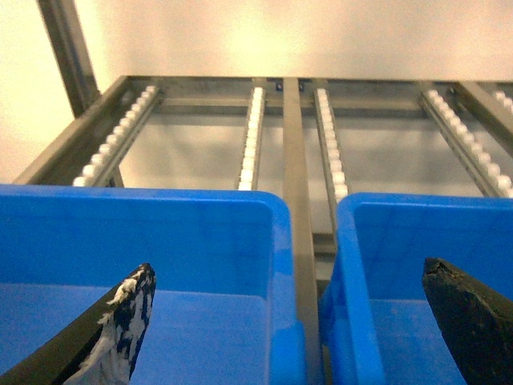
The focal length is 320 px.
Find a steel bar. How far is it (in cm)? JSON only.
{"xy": [70, 38], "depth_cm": 66.3}
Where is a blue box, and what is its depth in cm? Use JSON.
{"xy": [225, 326], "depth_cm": 36.5}
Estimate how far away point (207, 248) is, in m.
0.33
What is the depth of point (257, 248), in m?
0.33
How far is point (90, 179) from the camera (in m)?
0.60
